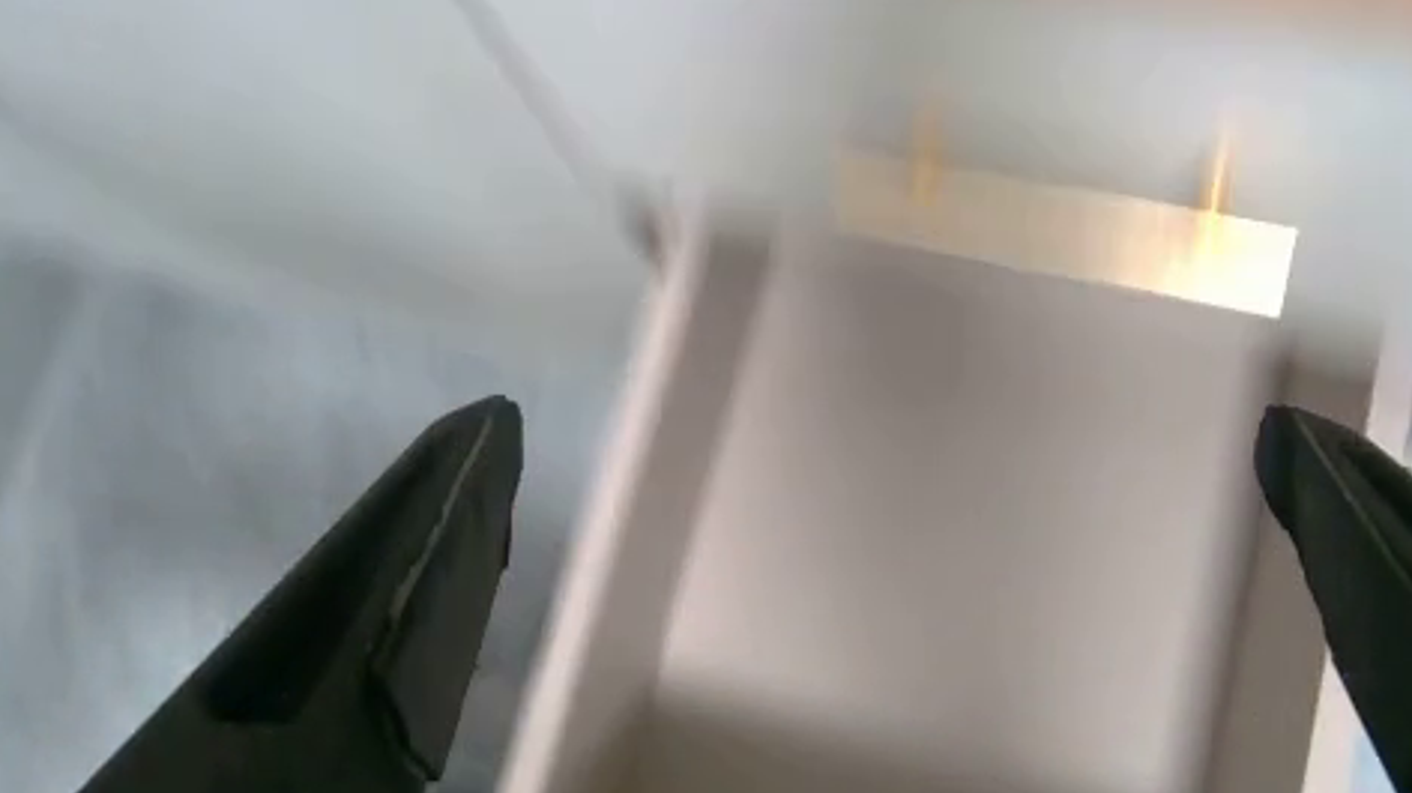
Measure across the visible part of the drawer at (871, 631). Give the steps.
True span ≈ 32.4 cm
Endpoints: (566, 576), (1325, 714)
Span in pixels = √((1325 - 566)² + (714 - 576)²) = 771 px
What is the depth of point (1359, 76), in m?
0.22
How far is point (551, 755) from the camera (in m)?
0.43
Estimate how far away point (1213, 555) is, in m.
0.52
